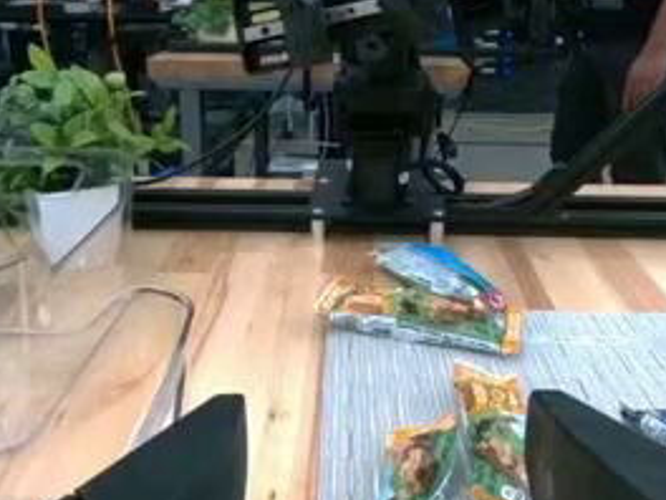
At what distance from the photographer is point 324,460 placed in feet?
1.346

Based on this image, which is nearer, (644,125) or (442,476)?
(442,476)

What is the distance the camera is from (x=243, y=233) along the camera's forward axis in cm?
75.1

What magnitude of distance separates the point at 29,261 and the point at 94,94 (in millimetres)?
146

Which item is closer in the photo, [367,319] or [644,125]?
[367,319]

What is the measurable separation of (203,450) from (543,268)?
0.616 m

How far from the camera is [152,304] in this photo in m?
0.596

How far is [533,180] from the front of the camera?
0.793 metres

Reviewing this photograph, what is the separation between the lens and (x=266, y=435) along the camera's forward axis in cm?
43.3

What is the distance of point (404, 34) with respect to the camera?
1.821ft

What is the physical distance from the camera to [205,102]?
225.0 centimetres

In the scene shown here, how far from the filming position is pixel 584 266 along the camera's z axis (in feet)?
2.209

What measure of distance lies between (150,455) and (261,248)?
2.051ft

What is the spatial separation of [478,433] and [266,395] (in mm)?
132

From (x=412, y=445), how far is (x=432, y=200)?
0.390m

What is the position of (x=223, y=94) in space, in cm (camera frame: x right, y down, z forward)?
(-31.8, -44.5, 238.0)

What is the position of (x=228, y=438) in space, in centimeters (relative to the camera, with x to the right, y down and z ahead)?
(-1.2, 2.1, 9.0)

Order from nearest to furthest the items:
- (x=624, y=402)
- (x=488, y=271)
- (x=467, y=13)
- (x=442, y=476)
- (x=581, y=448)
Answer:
(x=581, y=448) < (x=442, y=476) < (x=624, y=402) < (x=467, y=13) < (x=488, y=271)

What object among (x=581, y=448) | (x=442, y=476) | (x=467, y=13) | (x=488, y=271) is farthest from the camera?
(x=488, y=271)

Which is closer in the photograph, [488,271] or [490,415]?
[490,415]

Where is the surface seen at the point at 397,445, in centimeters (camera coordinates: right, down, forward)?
(3.1, 9.5, 39.2)

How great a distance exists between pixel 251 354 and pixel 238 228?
25.6 centimetres

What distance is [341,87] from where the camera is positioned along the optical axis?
68.2 centimetres
